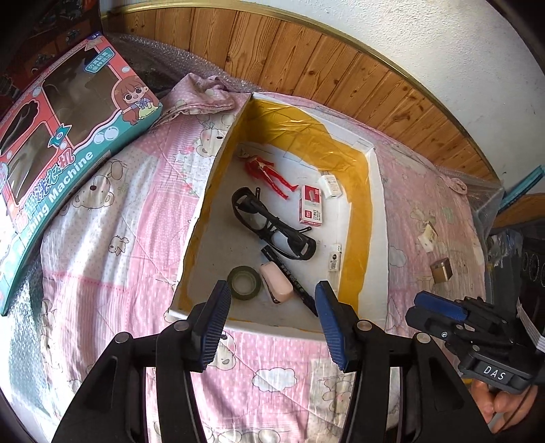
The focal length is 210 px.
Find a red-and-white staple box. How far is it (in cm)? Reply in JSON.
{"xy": [312, 206], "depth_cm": 35.3}
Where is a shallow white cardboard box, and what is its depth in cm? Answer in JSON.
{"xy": [376, 218], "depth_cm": 26.8}
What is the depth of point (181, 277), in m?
0.164
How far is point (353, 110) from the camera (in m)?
0.482
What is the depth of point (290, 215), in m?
0.351
